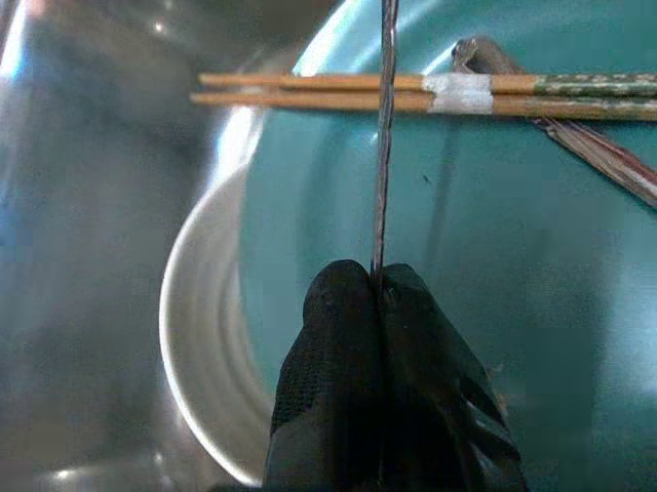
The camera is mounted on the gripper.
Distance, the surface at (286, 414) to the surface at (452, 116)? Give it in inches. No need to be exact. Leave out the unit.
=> 5
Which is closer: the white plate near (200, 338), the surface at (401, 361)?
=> surface at (401, 361)
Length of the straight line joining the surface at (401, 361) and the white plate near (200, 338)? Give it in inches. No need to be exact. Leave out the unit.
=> 6
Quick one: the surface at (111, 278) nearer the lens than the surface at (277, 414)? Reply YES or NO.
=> NO
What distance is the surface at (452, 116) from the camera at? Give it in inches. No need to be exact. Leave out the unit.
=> 6
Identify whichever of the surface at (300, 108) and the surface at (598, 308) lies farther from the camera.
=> surface at (300, 108)
